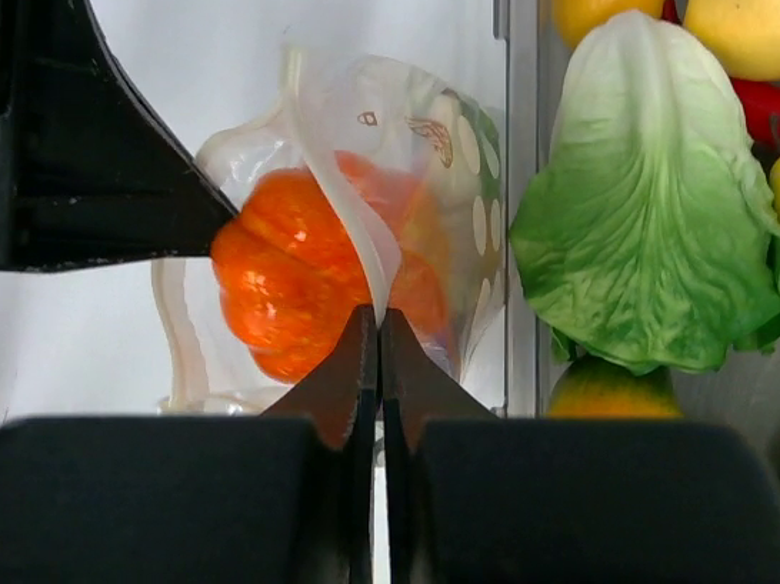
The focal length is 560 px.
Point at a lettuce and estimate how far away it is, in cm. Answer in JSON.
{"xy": [652, 244], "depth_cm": 23.9}
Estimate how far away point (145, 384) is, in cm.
42.7
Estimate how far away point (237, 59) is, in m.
0.42
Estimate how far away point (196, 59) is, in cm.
42.7
